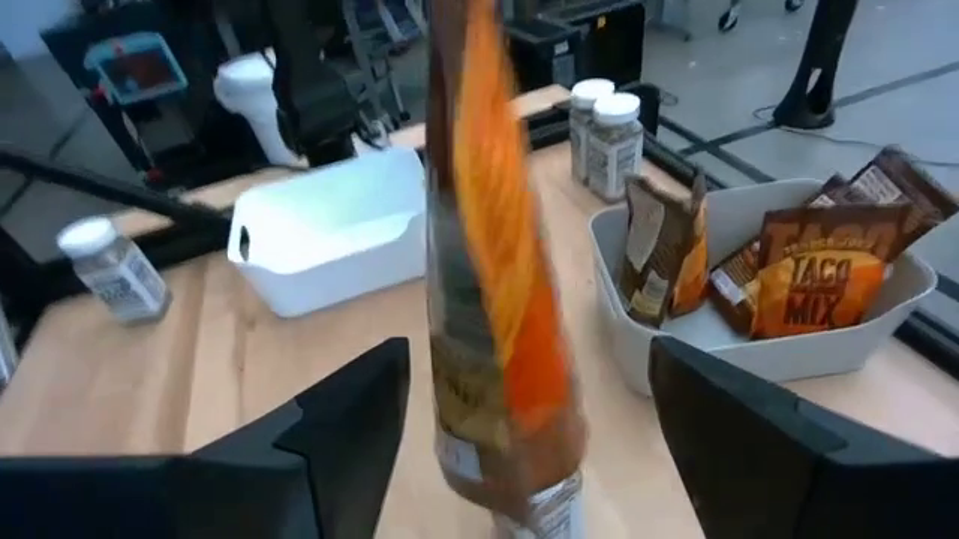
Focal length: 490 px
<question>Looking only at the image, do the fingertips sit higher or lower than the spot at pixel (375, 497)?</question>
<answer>higher</answer>
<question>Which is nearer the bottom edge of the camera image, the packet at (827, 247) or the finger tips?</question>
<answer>the finger tips</answer>
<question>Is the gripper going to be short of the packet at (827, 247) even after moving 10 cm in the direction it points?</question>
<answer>yep</answer>
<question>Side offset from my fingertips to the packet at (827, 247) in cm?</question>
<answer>right 20.8 cm</answer>
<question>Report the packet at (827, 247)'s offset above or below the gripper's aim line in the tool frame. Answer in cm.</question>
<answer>down 3.7 cm</answer>
